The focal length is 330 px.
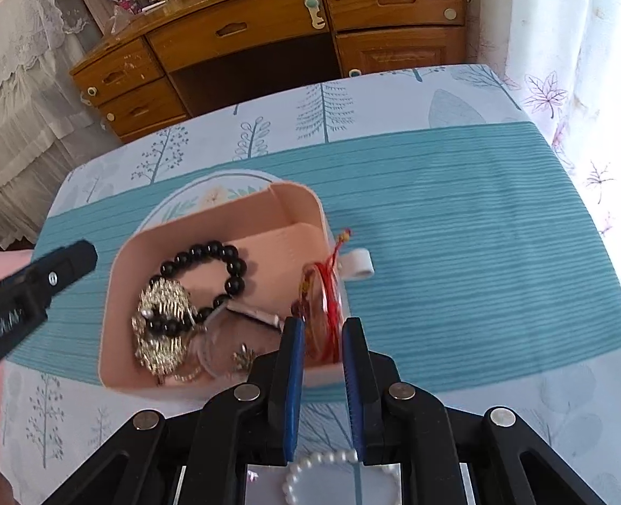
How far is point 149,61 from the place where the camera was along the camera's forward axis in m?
0.77

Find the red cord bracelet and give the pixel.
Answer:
(325, 298)

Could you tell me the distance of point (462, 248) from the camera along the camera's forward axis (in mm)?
242

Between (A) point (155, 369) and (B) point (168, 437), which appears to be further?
(A) point (155, 369)

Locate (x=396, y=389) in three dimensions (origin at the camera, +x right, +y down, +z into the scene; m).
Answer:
(0.021, 0.034, 0.075)

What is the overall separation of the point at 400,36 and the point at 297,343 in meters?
0.86

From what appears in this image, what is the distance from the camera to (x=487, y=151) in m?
0.28

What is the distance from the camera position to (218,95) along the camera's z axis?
0.98 m

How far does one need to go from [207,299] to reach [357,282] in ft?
0.41

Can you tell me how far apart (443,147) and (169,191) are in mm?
301

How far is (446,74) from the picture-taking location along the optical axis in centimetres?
36.0

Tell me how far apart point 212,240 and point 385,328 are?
16.5cm

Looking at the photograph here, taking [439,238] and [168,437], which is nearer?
[168,437]

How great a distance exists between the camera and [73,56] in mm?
809

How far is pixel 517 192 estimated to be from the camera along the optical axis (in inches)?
9.93

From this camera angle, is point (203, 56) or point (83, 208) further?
point (203, 56)

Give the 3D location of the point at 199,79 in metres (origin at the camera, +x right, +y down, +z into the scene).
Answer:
(-0.355, -0.545, 0.907)

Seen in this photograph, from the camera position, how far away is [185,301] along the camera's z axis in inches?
9.82
